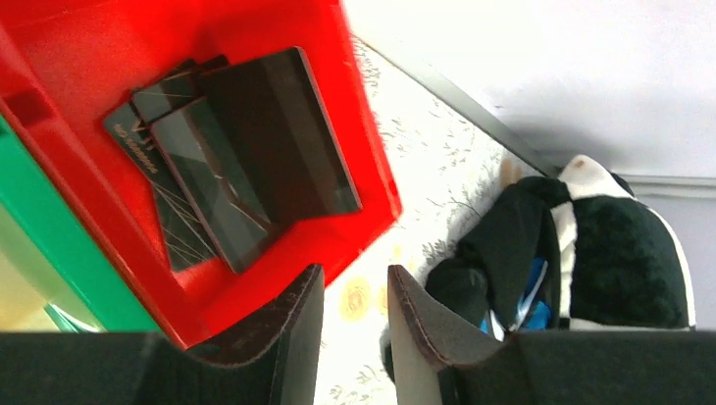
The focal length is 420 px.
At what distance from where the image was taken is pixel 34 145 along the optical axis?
0.098 m

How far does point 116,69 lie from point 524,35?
26.6cm

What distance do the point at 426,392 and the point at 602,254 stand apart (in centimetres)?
45.3

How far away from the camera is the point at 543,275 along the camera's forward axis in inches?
17.28

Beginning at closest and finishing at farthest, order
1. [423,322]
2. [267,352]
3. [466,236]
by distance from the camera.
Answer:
[267,352], [423,322], [466,236]

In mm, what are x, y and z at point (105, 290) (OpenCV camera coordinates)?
(-68, 24, 112)

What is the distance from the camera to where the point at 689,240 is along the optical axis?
0.636 metres

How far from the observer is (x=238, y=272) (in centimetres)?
21.0

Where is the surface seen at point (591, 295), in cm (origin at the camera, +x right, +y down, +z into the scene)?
(25.1, 10.0, 44.3)

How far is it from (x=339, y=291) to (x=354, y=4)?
19.4 cm

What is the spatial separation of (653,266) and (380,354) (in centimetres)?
31.4

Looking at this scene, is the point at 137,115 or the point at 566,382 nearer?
the point at 566,382

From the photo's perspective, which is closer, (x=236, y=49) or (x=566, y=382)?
(x=566, y=382)

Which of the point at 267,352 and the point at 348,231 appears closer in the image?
the point at 267,352

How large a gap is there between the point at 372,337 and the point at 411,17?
23.9 cm

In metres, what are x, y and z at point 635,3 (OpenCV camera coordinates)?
(0.169, -0.121, 0.256)

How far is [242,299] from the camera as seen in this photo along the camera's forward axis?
0.691ft

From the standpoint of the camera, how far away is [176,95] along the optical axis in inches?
7.53

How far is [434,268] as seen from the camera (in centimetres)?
38.7

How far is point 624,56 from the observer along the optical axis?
1.041 feet

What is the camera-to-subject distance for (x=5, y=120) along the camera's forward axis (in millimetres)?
95

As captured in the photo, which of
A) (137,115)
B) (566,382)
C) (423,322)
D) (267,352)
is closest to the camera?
(566,382)

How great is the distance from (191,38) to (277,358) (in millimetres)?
177
